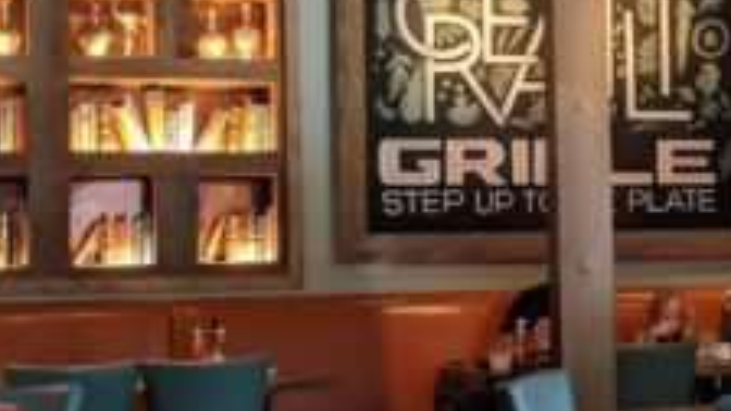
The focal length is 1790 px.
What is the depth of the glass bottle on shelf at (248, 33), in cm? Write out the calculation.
Edges: (247, 0), (245, 60)
True size ≈ 31.8 cm
Apparent size = √((247 − 245)² + (60 − 0)²) = 60 px
Distance = focal length × true size / apparent size = 1790 × 31.8 / 60 = 948.7 cm
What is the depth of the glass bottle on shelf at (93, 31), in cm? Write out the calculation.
Edges: (95, 0), (95, 58)
True size ≈ 31.7 cm
Apparent size = 58 − 0 = 58 px
Distance = focal length × true size / apparent size = 1790 × 31.7 / 58 = 978.3 cm
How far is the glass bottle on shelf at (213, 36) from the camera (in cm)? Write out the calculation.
Edges: (211, 6), (211, 60)
True size ≈ 28.2 cm
Apparent size = 60 − 6 = 54 px
Distance = focal length × true size / apparent size = 1790 × 28.2 / 54 = 934.8 cm
